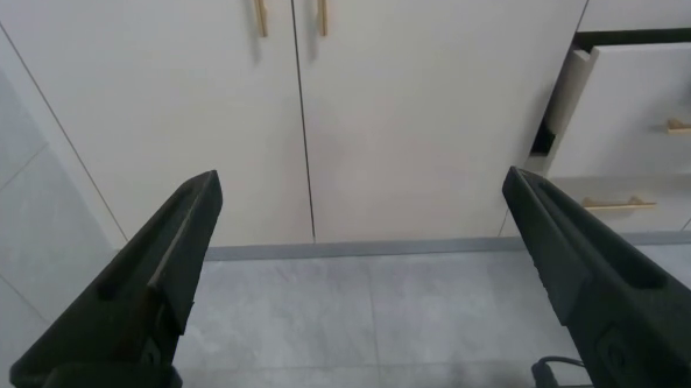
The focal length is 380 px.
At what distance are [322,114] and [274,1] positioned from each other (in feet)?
0.602

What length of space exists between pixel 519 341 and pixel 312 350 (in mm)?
426

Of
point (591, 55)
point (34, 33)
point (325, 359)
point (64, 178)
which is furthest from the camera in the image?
point (325, 359)

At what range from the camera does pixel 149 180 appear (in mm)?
686

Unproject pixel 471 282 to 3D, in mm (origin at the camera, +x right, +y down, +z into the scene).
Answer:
(294, 207, 888)

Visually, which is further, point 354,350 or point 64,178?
point 354,350

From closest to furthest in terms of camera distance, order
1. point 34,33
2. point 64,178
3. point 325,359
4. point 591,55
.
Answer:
point 34,33 < point 591,55 < point 64,178 < point 325,359

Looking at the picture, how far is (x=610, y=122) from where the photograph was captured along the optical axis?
0.627 metres

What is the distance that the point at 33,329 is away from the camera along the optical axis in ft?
1.873

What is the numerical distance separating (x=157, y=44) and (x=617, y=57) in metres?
0.665

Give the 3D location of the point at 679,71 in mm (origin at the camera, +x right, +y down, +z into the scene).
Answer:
(504, -184, 578)

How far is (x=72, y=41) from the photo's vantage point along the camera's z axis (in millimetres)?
517

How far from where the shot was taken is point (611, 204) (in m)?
0.808

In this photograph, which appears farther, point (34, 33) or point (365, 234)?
point (365, 234)

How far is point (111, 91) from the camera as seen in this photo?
569 millimetres

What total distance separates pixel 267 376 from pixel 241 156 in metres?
0.429

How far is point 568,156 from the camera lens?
0.669m

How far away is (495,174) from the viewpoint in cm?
73.7

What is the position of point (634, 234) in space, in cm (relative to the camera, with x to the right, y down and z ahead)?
(69.2, 9.8, 91.1)

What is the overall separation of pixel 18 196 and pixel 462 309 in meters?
0.840

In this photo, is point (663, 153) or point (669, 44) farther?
point (663, 153)

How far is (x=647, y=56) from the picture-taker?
1.844 ft

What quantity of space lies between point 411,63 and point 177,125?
38.9 centimetres
